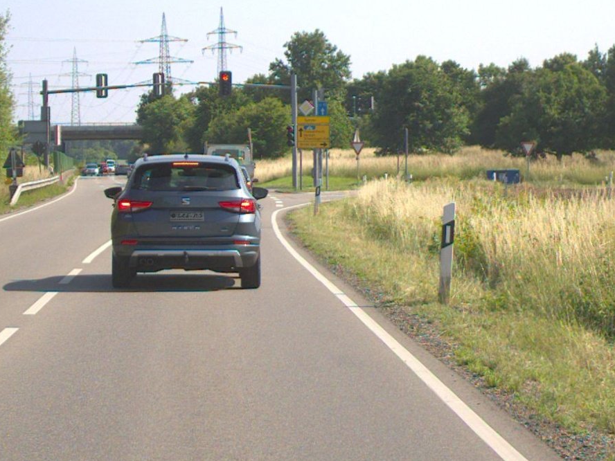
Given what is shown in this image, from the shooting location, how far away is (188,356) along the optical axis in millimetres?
18286

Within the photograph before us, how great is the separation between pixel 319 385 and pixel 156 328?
542cm

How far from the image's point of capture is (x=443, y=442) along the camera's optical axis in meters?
12.9

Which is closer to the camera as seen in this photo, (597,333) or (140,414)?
(140,414)

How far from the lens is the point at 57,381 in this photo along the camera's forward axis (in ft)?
53.5

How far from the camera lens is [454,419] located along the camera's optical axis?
1415 centimetres

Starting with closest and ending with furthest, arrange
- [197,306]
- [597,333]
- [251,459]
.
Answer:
[251,459] → [597,333] → [197,306]

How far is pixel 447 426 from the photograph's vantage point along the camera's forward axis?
13713 millimetres

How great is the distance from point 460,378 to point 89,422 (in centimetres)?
371

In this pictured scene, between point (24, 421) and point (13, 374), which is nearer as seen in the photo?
point (24, 421)

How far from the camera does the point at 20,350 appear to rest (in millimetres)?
18724

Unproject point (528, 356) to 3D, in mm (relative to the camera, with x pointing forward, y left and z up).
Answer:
(18831, -1741, -984)

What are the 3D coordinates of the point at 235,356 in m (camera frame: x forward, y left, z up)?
(18.36, 0.56, -0.97)

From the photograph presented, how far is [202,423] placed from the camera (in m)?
13.7

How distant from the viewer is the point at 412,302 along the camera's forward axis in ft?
82.9

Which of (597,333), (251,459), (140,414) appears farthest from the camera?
(597,333)

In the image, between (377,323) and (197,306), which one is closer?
(377,323)

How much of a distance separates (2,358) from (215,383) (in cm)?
252

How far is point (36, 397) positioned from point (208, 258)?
12194 mm

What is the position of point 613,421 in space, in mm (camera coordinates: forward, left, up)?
(14108, -1806, -1122)

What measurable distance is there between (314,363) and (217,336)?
8.80ft

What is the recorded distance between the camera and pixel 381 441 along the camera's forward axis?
42.8 ft

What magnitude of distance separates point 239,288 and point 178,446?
50.1 ft
